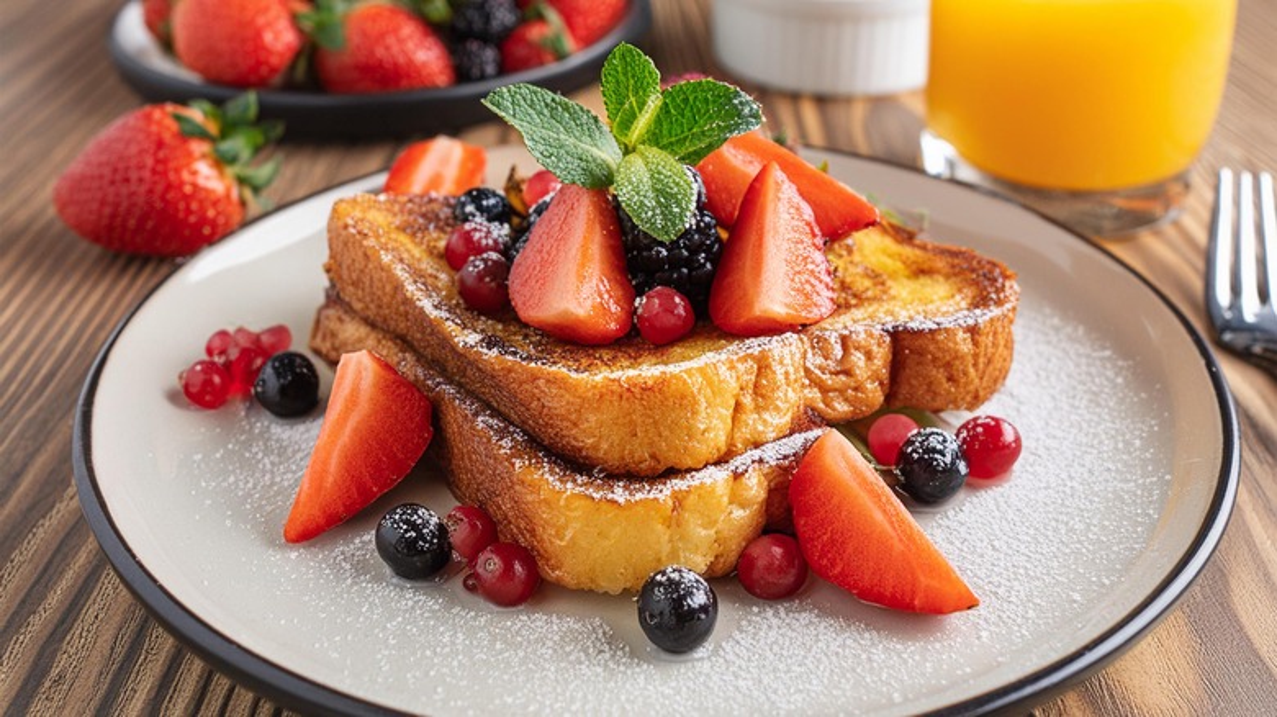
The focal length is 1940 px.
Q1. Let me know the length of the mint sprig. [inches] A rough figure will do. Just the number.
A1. 2

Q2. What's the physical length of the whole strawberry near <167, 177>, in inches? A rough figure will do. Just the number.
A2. 2

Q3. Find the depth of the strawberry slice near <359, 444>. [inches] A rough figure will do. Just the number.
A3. 13

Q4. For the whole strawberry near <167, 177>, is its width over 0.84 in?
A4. Yep.

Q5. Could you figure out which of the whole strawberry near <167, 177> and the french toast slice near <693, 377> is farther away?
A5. whole strawberry

